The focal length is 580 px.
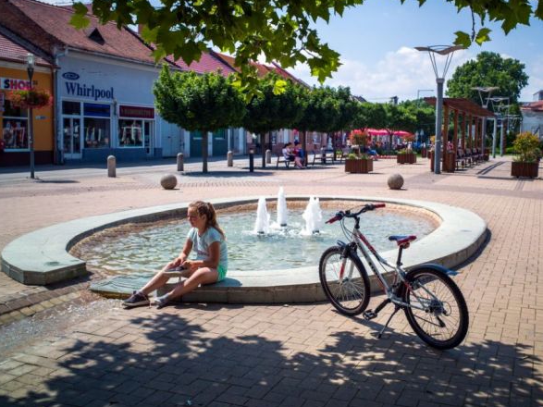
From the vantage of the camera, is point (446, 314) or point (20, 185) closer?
point (446, 314)

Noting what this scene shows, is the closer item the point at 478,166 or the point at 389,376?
the point at 389,376

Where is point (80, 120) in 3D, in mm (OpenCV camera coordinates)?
(-10785, -4664, 32485)

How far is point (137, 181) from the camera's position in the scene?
20587 mm

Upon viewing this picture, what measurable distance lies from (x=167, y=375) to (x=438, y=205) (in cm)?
955

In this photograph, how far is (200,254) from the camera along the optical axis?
235 inches

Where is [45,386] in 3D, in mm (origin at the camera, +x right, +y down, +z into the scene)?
(-1512, 1224, 3872)

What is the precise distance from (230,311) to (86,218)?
17.9 ft

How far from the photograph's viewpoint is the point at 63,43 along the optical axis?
30268mm

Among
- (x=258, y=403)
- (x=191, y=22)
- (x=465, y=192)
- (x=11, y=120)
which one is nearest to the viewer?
(x=258, y=403)

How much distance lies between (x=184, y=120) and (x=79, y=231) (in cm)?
1744

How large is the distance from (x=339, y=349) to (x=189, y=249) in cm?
212

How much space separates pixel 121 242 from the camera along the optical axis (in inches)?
362

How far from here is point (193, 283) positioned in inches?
222

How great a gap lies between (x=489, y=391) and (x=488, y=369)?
0.38 metres

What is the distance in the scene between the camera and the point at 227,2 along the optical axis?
4368 mm

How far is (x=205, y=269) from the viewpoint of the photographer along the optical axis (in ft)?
18.8

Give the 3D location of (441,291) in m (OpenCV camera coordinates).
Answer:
(1.33, 0.69, 4.48)

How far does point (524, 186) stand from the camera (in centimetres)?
1969

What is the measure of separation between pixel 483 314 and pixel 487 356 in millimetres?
1113

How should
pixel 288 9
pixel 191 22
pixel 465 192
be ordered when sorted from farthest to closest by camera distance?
pixel 465 192 → pixel 288 9 → pixel 191 22

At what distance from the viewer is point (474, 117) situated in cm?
4197

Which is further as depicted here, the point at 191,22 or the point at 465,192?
the point at 465,192
